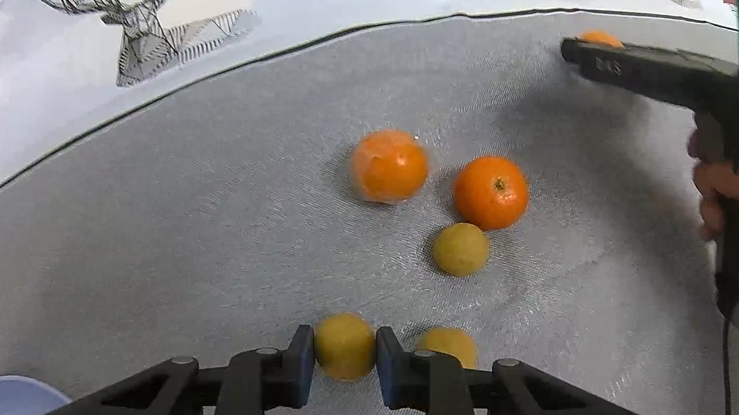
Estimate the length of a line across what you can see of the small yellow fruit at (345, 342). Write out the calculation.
Physical size: about 2.6 cm
Opposite edges: (345, 313), (345, 381)
Apparent size = 381 - 313 = 68 px
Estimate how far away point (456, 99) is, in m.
0.220
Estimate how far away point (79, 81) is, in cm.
24.9
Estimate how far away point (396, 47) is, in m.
0.237
